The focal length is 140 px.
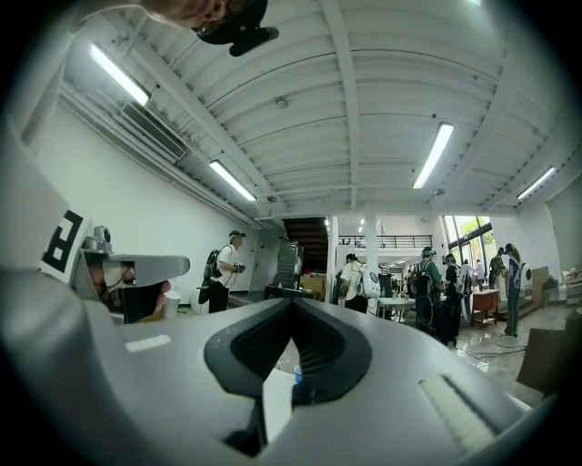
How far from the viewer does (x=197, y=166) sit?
7.163 ft

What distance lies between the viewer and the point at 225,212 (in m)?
3.31

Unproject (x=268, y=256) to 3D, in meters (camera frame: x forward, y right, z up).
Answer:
(5.106, -0.946, -0.982)

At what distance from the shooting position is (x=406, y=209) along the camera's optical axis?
8.075 feet

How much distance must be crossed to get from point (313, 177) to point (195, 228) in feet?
8.84

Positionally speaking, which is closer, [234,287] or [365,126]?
[365,126]

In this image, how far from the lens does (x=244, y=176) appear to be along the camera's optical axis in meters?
2.46

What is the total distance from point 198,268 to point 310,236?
3.04 meters

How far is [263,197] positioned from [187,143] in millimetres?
1903

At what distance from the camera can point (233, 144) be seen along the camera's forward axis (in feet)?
5.52

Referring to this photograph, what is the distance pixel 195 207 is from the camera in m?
2.62

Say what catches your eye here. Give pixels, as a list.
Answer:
- blue cup [297,373]

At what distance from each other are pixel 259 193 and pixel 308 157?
4.888ft

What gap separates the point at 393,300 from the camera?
2018mm

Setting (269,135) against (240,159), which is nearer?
(269,135)

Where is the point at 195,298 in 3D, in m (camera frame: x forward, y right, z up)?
(2.262, -2.008, -1.398)

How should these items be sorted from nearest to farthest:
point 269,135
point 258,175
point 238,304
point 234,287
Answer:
point 269,135 → point 258,175 → point 238,304 → point 234,287

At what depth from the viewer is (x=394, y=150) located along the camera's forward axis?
1.48m
